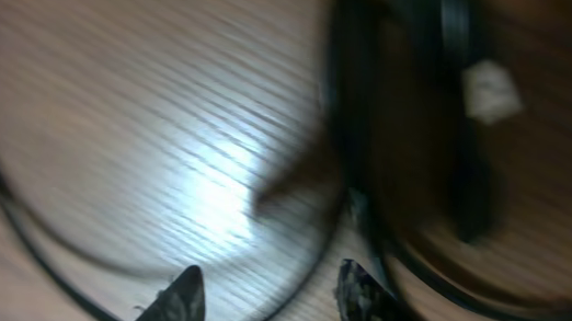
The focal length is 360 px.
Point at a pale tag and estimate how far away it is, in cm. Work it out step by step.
Location: (491, 91)
Edges: (476, 64), (500, 120)
Size in pixels = sqrt((500 - 476)^2 + (120 - 64)^2) = 61 px
True size: about 1.6 cm
Distance from the camera = focal length * true size / size in pixels = 360 * 1.6 / 61 = 9.4 cm
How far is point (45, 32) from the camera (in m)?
0.109
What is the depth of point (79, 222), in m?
0.133
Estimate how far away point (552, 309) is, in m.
0.103
